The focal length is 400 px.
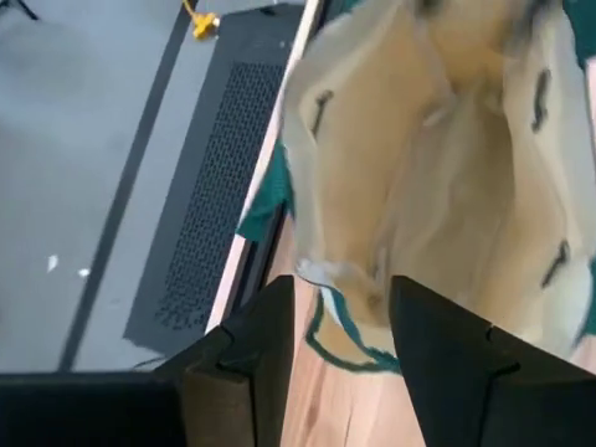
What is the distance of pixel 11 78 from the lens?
1883 millimetres

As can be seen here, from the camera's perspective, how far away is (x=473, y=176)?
0.277 m

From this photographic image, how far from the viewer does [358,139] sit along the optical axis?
246 mm

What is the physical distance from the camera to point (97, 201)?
5.029 feet

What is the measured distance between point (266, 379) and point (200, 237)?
49.6 cm

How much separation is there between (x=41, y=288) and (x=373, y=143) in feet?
5.457

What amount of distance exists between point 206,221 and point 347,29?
39.6cm

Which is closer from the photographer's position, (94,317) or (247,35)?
(247,35)

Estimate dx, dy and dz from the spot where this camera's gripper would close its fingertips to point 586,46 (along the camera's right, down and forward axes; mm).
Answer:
(98, -88, 41)

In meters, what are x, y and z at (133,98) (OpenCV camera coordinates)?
(-0.646, -0.490, 1.590)

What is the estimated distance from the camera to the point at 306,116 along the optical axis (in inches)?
7.64

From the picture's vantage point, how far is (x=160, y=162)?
146.9 cm

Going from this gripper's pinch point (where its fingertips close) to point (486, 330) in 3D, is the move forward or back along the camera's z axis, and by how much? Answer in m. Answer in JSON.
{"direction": "back", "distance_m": 0.039}

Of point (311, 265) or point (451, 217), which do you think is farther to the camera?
point (451, 217)

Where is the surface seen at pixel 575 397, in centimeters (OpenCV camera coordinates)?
(2.9, 1.8, 4.0)

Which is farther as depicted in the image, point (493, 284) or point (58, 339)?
point (58, 339)

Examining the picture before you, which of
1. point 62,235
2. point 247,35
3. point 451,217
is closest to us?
point 451,217

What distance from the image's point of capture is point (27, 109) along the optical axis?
179.7 cm

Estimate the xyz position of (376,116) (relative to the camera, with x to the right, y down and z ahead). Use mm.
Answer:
(50, -68, 253)

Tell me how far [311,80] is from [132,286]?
4.464ft

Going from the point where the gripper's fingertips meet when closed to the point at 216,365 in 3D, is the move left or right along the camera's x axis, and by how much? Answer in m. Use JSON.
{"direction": "left", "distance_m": 0.025}

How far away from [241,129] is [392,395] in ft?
1.346

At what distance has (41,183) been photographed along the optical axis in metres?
1.662

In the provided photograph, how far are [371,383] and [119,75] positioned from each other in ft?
5.675

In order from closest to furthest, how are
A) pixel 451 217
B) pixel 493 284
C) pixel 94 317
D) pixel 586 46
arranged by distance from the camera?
pixel 586 46
pixel 493 284
pixel 451 217
pixel 94 317

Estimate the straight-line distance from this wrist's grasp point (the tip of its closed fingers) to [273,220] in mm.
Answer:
217

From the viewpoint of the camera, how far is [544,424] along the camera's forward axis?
4.5 cm
